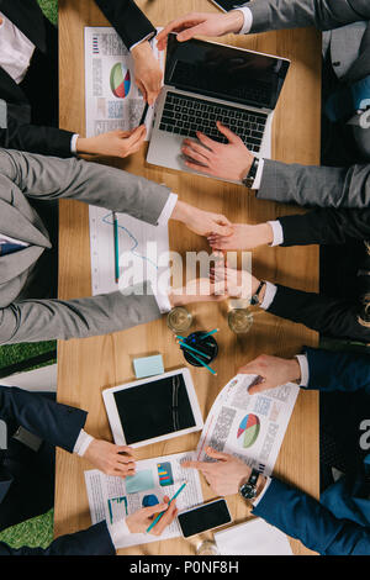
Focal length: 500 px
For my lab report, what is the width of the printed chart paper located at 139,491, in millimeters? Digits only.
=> 299
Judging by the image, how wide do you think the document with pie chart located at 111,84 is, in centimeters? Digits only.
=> 21.2
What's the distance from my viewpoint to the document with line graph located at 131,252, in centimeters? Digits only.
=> 133.8
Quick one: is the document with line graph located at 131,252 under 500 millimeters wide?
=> Yes
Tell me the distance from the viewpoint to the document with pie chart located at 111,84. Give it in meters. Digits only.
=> 1.331
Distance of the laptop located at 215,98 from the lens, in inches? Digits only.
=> 51.9
